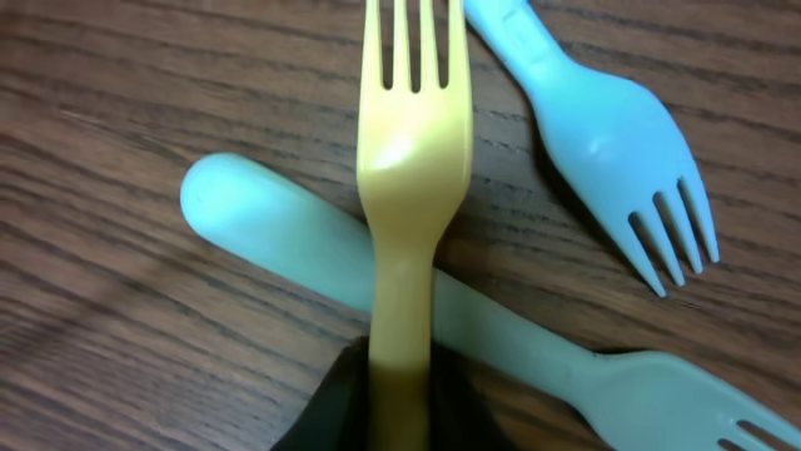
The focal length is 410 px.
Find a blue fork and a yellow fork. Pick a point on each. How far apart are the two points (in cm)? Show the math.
Blue fork: at (613, 139), depth ~ 8.6 cm
Yellow fork: at (412, 177), depth ~ 8.9 cm
Gap across the image ~ 4.3 cm
Depth gap = 8.9 - 8.6 = 0.3 cm
Distance = sqrt(gap across the image**2 + depth gap**2) = sqrt(4.3**2 + 0.3**2) = 4.3 cm
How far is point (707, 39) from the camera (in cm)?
9.5
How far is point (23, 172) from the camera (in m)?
0.107
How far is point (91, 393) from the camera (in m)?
0.106
